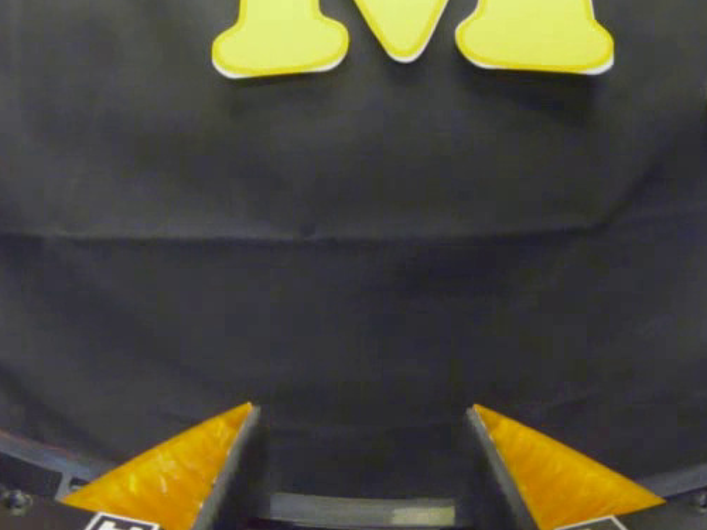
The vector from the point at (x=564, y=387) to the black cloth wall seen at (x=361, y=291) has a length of 27.3 centimeters.
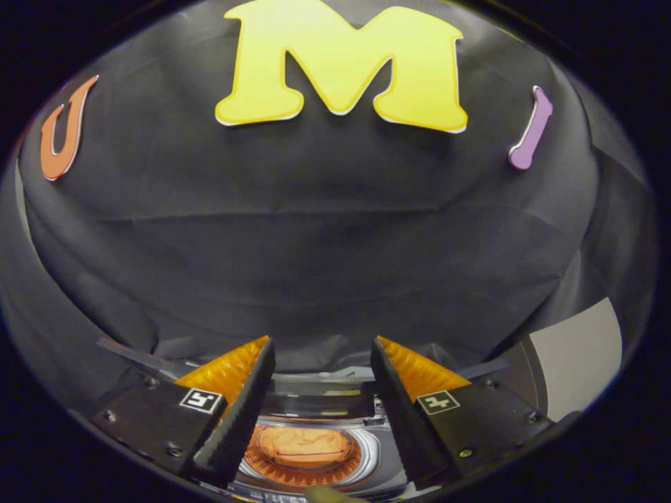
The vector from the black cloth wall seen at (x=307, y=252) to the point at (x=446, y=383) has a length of 35.1 centimeters.
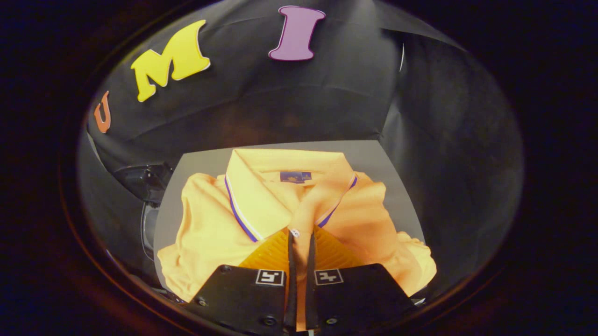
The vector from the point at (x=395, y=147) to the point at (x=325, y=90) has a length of 36.0 centimeters.
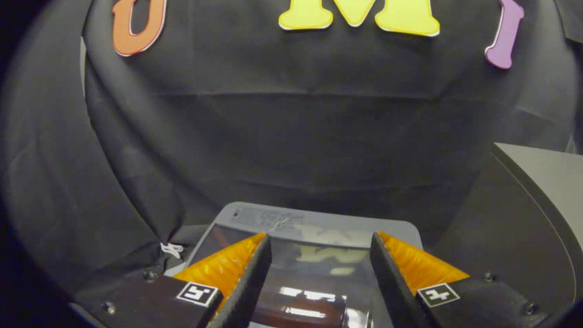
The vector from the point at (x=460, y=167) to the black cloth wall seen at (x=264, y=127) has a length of 45.2 centimeters.
